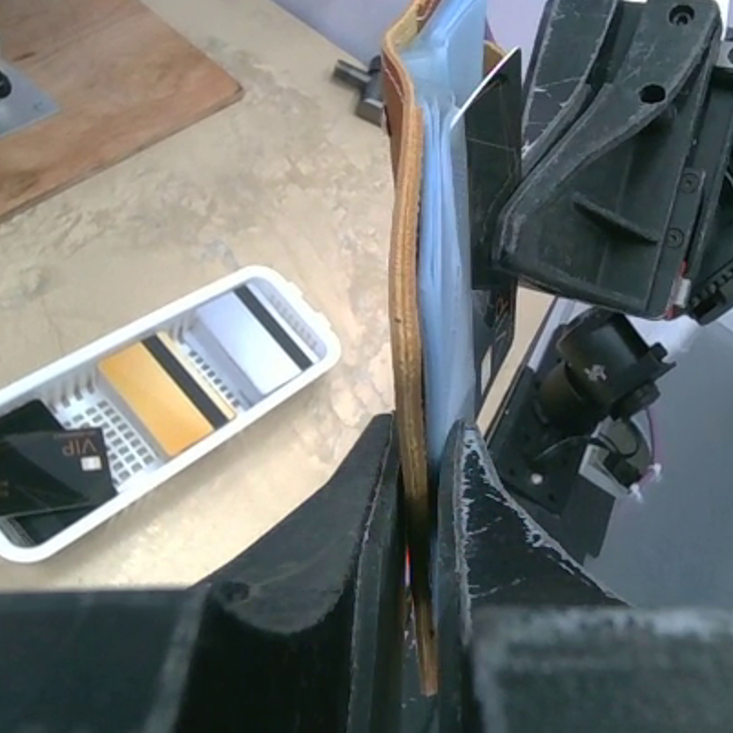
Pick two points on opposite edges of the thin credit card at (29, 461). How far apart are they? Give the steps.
Real size ~ 5.1 cm
Endpoints: (27, 433), (35, 513)
Size in pixels = sqrt((35 - 27)**2 + (513 - 433)**2) = 80 px
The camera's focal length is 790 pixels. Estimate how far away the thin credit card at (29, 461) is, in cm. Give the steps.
Distance = focal length * real size / size in pixels = 790 * 5.1 / 80 = 50.4 cm
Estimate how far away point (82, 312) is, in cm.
58.7
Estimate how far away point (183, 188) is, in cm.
69.5
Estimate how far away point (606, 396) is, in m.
0.614
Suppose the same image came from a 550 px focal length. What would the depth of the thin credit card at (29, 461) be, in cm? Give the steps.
Distance = focal length * real size / size in pixels = 550 * 5.1 / 80 = 35.1 cm
